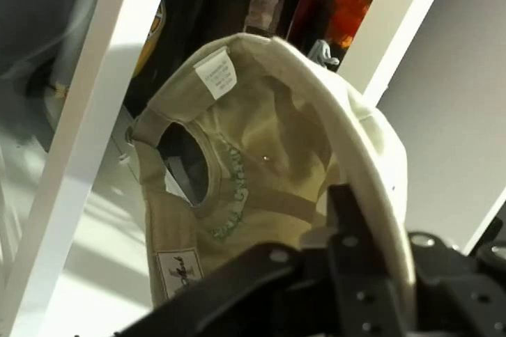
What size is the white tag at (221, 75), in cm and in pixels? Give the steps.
Physical size ≈ 1.5 cm
Edge pixels: (209, 57), (231, 89)
Size in pixels = √((231 − 209)² + (89 − 57)²) = 39 px
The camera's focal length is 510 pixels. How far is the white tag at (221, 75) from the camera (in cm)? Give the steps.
Depth = focal length × physical size / size in pixels = 510 × 1.5 / 39 = 19.6 cm
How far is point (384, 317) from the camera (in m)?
0.090
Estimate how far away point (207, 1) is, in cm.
59.9
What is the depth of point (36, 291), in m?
0.318
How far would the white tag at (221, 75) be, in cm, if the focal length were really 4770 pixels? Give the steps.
Depth = focal length × physical size / size in pixels = 4770 × 1.5 / 39 = 183.5 cm
